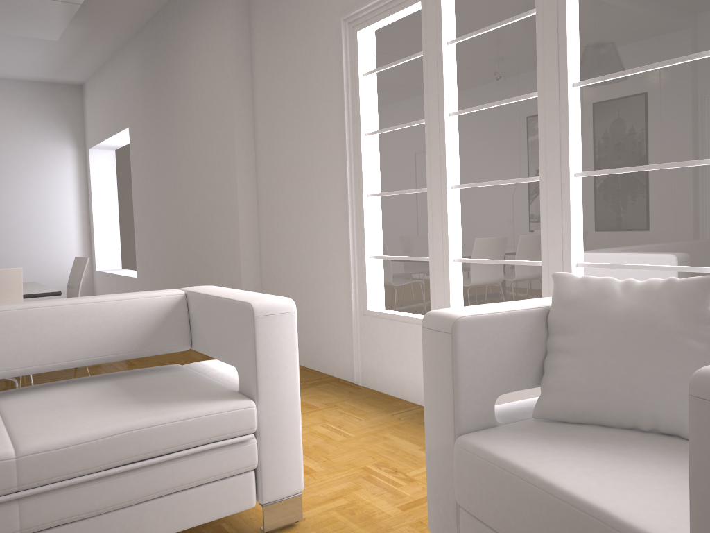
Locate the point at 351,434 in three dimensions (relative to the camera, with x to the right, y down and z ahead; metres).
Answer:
(-0.02, 0.96, 3.27)

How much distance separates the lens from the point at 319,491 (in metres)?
2.58

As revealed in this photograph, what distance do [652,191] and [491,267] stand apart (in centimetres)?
95

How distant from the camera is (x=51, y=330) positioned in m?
2.36

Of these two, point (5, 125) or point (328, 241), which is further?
point (5, 125)

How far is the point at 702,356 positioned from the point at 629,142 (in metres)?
1.21

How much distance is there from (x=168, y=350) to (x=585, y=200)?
195 cm

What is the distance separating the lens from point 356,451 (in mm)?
3016

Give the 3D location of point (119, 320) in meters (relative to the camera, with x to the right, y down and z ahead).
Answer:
(-0.96, 0.27, 2.50)

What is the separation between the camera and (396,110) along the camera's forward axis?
12.6 ft

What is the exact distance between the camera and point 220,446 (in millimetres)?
2098

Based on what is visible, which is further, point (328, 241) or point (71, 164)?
point (71, 164)

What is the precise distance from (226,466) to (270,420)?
0.21 meters

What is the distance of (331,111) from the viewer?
4.34m

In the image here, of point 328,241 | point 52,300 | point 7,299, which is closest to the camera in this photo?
point 52,300

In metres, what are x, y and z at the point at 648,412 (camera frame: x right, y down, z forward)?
(0.81, 0.44, 1.69)

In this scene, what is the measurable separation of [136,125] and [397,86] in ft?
15.8

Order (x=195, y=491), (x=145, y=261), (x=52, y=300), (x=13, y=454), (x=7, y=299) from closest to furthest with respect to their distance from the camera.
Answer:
(x=13, y=454) < (x=195, y=491) < (x=52, y=300) < (x=7, y=299) < (x=145, y=261)

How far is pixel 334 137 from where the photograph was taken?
4328 mm

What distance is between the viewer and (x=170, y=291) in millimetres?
2663

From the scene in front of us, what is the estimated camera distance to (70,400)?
7.18ft

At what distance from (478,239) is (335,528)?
1.70 meters

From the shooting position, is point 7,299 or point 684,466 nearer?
point 684,466
